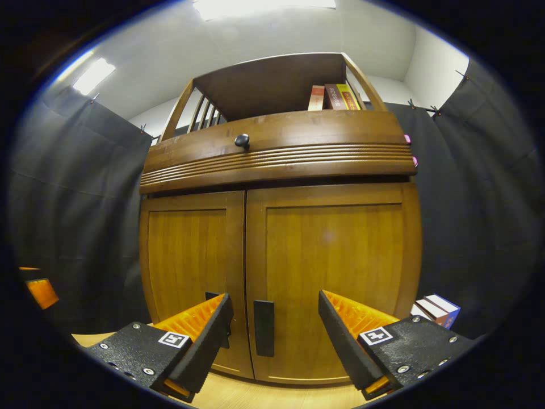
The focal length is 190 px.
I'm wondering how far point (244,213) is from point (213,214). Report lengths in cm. 6.0 cm
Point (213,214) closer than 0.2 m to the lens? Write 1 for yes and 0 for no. 0
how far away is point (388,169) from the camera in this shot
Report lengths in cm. 24.3 cm
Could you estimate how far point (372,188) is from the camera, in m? 0.251 m
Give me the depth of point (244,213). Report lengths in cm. 29.9 cm
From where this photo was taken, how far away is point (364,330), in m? 0.071 m
